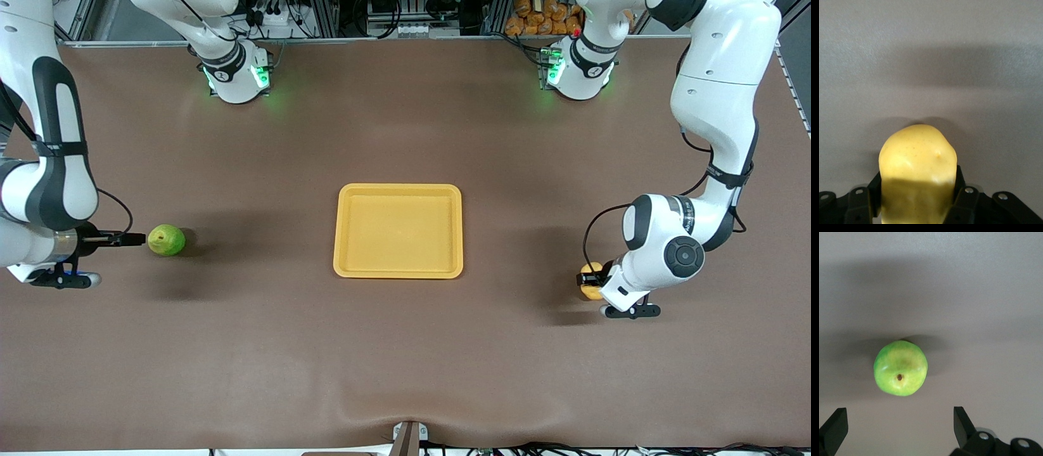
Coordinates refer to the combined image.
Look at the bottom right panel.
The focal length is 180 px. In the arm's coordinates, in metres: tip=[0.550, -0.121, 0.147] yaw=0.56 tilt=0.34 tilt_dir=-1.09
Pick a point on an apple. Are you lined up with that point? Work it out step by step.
Apple: at (900, 367)
Going straight down, the gripper lands at: (906, 354)
Error right in the image ≈ -0.008 m
Error up in the image ≈ -0.015 m
Image right, in the arm's axes = (cos(yaw), sin(yaw)) = (cos(0.56), sin(0.56)) = (0.847, 0.531)
Image up, in the arm's axes = (-sin(yaw), cos(yaw)) = (-0.531, 0.847)
Move = error right · image right + error up · image up = -0.008 · (0.847, 0.531) + (-0.015) · (-0.531, 0.847) = (0.001, -0.017) m
New position = tip + move = (0.550, -0.121) + (0.001, -0.017) = (0.551, -0.138) m
Length of the move = √(0.001² + (-0.017)²) = 0.017 m
Lined up (within 0.02 m)? 0.017 < 0.02, so yes
